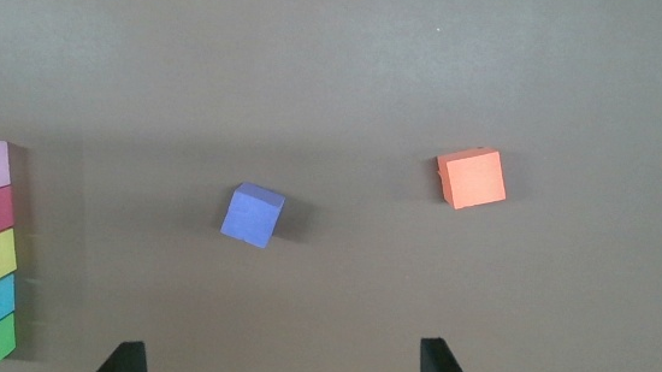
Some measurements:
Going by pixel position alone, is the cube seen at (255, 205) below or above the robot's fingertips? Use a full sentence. The cube seen at (255, 205) appears above the robot's fingertips in the picture.
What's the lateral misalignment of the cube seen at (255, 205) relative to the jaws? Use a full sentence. Laterally, the cube seen at (255, 205) lies away from the gripper tips by 0.060 m to the left.
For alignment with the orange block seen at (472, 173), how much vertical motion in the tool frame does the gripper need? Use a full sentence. For the arm to point straight at the orange block seen at (472, 173), its up/down shift in the gripper's own frame is 0.018 m up.
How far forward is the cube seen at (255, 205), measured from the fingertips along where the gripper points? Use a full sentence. Projected onto the approach axis, the distance from the fingertips to the cube seen at (255, 205) comes to 0.416 m.
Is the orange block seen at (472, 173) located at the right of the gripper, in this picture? Yes.
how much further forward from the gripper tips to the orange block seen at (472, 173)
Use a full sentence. In the pointing direction, the distance still to close between the jaws and the orange block seen at (472, 173) is 0.390 m.
